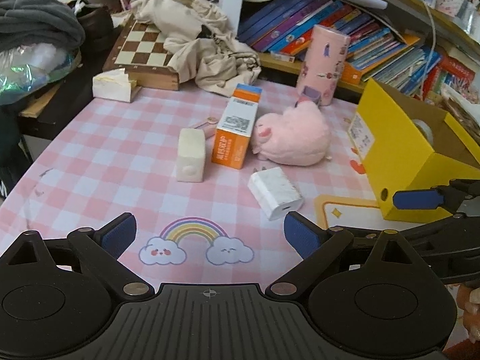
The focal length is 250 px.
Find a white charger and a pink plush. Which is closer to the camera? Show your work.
White charger: pixel (278, 197), depth ≈ 24.9 cm
Pink plush: pixel (295, 136), depth ≈ 29.3 cm
Depths: 24.9 < 29.3
Closer: white charger
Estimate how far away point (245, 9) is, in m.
0.54
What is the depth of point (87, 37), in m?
0.42
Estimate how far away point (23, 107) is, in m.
0.34
